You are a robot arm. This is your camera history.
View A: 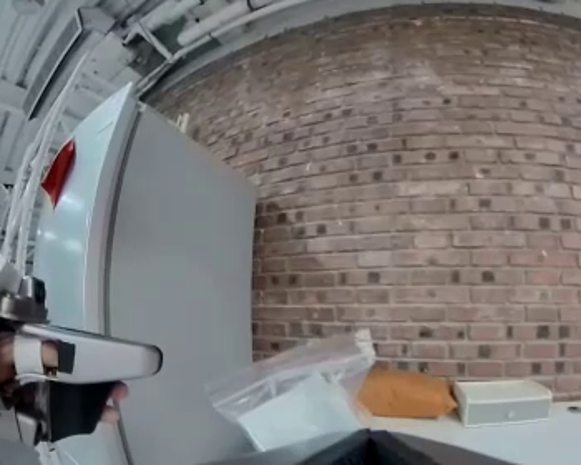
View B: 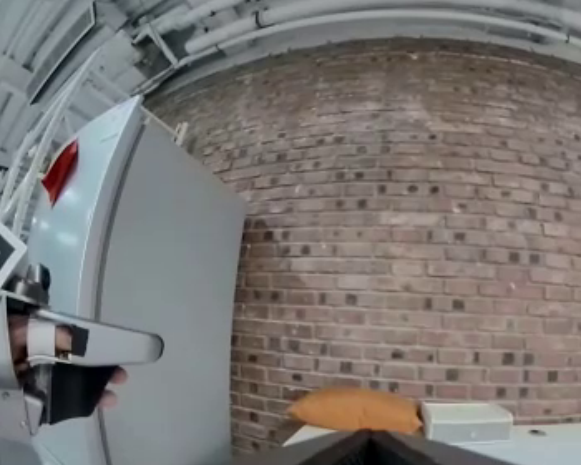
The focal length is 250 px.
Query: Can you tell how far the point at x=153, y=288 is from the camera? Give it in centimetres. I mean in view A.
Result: 57.8 centimetres
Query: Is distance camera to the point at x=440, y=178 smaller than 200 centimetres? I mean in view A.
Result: yep
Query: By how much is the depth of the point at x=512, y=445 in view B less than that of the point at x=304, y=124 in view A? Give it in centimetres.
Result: 75.7 centimetres
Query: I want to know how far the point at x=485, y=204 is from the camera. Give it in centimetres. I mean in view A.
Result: 66.0 centimetres
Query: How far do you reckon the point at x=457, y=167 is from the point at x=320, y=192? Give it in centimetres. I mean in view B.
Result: 52.9 centimetres
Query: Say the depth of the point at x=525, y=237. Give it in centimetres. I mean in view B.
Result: 64.2 centimetres
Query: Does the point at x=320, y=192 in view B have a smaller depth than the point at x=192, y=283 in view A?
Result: nope
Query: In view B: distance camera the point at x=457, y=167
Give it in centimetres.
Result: 83.4 centimetres
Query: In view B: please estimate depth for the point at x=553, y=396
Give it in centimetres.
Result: 40.6 centimetres
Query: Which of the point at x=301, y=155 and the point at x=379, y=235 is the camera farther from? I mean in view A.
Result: the point at x=301, y=155
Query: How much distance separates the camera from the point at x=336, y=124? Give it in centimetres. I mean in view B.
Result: 111.3 centimetres
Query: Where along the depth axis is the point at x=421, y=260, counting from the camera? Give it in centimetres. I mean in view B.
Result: 76.9 centimetres
